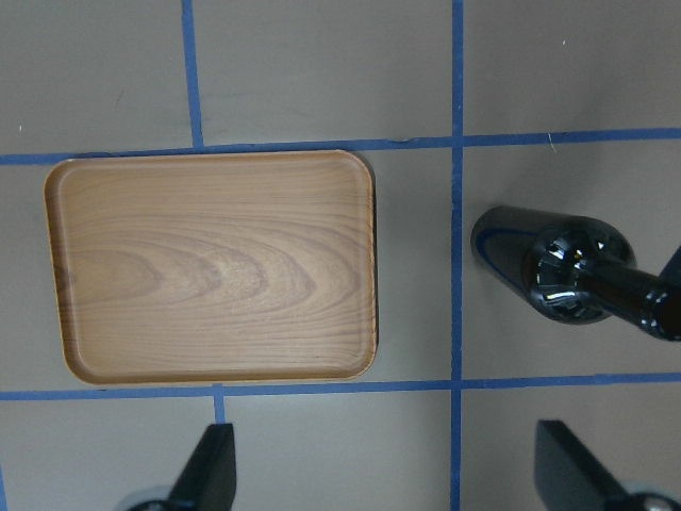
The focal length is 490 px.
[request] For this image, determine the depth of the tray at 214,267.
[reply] 0.48 metres.
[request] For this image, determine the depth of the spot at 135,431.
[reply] 0.52 metres.
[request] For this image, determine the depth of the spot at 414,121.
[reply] 0.46 metres.
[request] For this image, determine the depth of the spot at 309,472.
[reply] 0.52 metres.
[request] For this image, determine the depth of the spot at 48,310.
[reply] 0.49 metres.
